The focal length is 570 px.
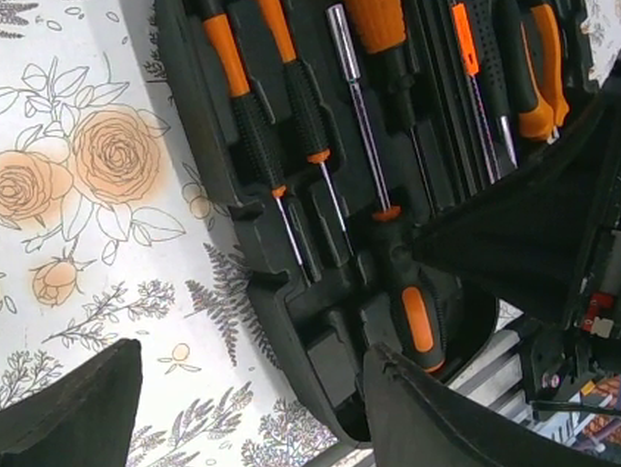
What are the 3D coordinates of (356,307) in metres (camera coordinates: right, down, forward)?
(0.023, 0.037, 0.290)

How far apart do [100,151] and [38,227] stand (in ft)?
0.130

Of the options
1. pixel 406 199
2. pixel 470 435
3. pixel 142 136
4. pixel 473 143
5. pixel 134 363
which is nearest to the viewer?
pixel 470 435

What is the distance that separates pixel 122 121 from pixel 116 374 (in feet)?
0.467

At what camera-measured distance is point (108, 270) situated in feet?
0.757

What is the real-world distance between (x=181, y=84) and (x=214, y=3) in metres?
0.034

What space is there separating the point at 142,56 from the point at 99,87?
2.3 centimetres

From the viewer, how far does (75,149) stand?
0.729 ft

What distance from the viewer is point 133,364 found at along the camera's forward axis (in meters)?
0.137

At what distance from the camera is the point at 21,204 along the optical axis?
0.686ft

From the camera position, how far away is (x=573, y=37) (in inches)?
15.38

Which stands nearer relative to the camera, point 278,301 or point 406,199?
point 278,301

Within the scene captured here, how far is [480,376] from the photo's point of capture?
1.308ft

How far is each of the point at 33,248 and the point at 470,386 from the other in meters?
0.298

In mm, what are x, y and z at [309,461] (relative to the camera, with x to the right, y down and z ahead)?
(0, 124, 304)

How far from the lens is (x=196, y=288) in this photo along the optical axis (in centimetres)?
25.7

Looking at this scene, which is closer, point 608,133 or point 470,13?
point 608,133

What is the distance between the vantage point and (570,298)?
9.11 inches

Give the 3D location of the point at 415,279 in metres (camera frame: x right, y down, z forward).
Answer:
(0.054, 0.024, 0.301)

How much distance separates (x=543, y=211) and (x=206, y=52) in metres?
0.147

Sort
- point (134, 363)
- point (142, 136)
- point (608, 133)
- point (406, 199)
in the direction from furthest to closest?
point (406, 199) → point (142, 136) → point (608, 133) → point (134, 363)

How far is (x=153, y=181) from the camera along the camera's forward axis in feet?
0.799

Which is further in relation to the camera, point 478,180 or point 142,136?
point 478,180
